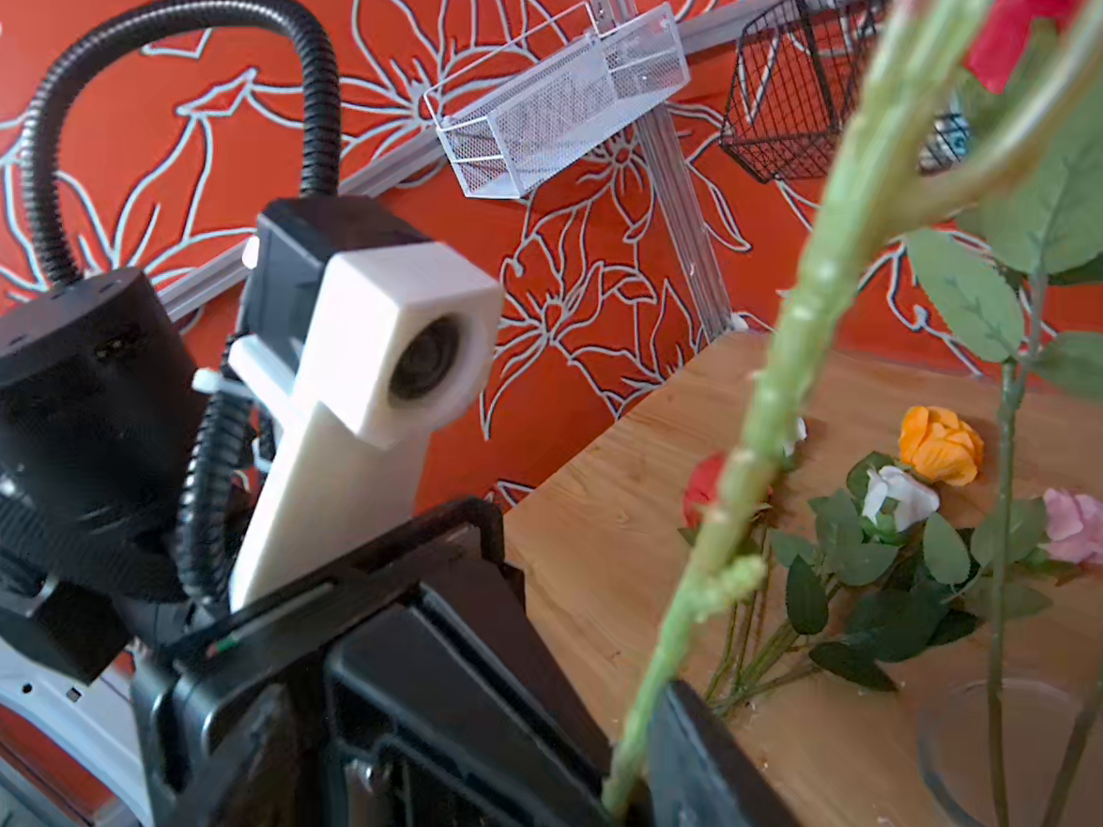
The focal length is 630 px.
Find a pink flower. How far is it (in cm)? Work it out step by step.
Location: (1082, 523)
Edges: (1074, 562), (1086, 495)
Span in the image = sqrt((1086 - 1074)**2 + (562 - 495)**2) = 68 px
Physical span ~ 4.5 cm
Distance = focal length * physical span / span in the image = 630 * 4.5 / 68 = 41.7 cm
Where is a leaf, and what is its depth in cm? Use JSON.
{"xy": [976, 304], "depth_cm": 23.1}
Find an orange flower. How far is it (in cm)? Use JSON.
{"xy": [939, 445], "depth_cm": 54.6}
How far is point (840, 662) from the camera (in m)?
0.475
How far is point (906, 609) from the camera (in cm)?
47.2
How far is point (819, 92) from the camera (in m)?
0.648
